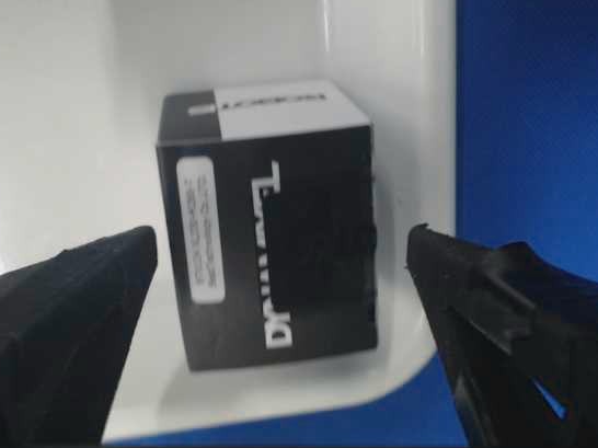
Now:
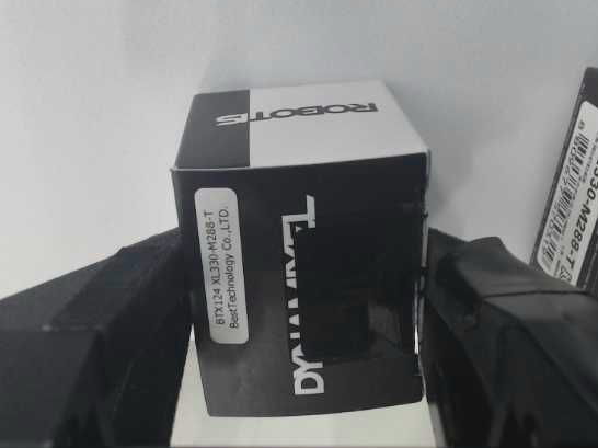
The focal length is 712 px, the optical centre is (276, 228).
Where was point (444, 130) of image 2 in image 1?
out of view
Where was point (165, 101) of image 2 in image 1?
out of view
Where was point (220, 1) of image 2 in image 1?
out of view
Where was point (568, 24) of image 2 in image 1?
out of view
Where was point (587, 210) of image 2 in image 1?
out of view
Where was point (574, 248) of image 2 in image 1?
out of view
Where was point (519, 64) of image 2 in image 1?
out of view
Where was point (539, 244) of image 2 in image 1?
out of view
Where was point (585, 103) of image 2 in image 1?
out of view
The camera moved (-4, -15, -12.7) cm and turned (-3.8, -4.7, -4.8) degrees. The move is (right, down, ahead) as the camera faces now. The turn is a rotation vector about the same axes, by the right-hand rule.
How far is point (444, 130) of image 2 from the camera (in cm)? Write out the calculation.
Match in image 1: out of view, so can't triangulate
Depth by eye ≈ 18.2 cm
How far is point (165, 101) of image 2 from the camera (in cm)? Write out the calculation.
Match in image 1: out of view, so can't triangulate
Depth by eye ≈ 18.1 cm
